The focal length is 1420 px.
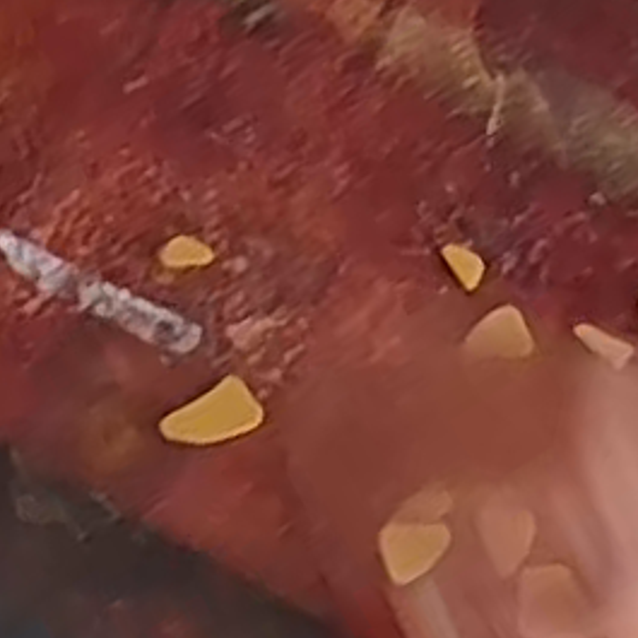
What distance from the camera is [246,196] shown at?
23.34 inches

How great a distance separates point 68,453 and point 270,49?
0.671 feet

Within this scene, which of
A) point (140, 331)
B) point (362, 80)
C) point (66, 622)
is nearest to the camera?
point (66, 622)

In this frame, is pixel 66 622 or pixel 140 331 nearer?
pixel 66 622

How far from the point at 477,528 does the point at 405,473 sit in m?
0.034

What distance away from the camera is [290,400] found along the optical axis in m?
0.553

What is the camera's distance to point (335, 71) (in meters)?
0.624

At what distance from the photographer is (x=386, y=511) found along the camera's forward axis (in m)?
0.537

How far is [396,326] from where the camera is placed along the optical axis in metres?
0.572

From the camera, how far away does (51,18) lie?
617 mm

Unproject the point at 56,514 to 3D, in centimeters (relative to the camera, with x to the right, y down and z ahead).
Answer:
(-9.7, 7.2, 52.3)

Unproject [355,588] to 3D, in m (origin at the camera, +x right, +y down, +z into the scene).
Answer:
(0.013, 0.099, 0.529)

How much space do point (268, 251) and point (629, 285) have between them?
150 millimetres

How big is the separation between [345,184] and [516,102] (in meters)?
0.086

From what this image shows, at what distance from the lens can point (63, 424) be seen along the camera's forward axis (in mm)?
540

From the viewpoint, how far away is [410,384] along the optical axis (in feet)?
1.840

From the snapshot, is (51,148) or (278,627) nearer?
(278,627)

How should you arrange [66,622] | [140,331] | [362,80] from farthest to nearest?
1. [362,80]
2. [140,331]
3. [66,622]

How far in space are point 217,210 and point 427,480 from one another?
141mm

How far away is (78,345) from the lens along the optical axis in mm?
555

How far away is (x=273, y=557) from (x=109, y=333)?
0.109 meters

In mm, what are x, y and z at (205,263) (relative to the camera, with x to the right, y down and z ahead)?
(-46, -22, 575)
